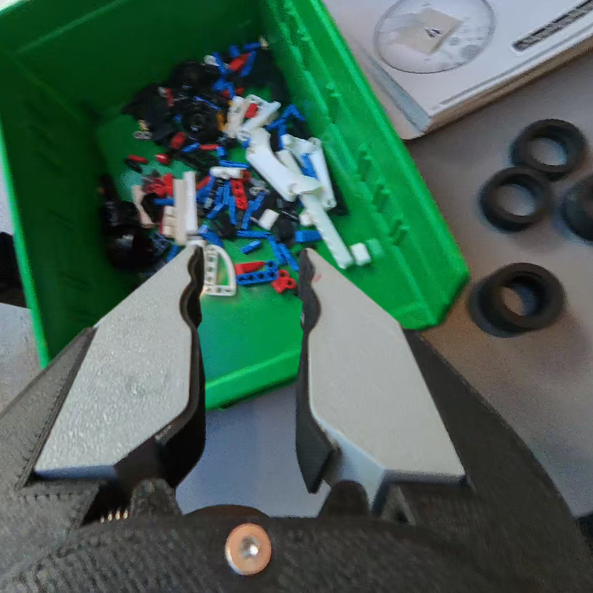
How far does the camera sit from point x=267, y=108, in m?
Maybe 0.303 m.
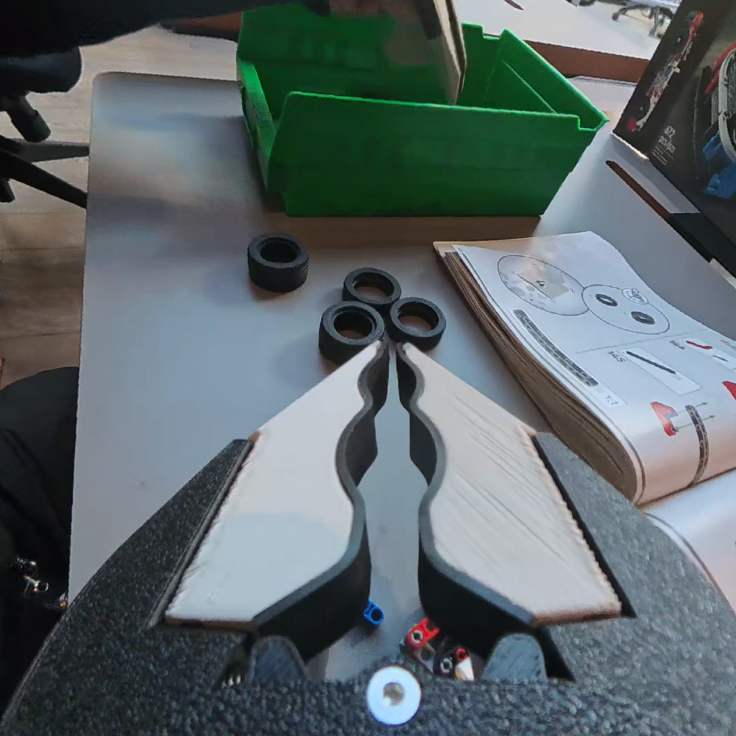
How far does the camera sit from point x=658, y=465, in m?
Maybe 0.255 m.
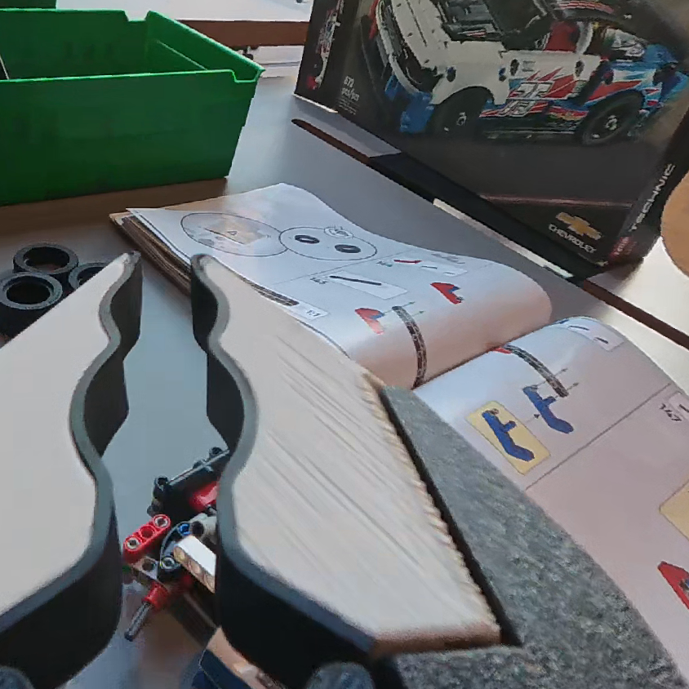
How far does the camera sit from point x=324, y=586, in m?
Maybe 0.071 m.
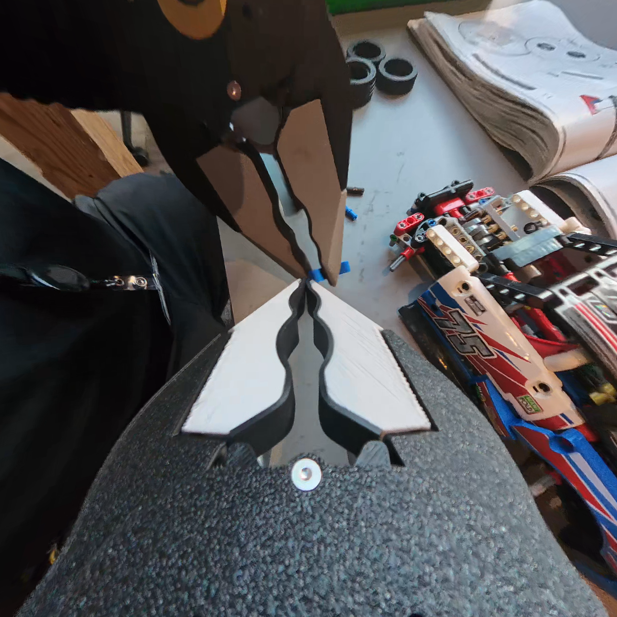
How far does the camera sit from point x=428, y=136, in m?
Maybe 0.260 m.
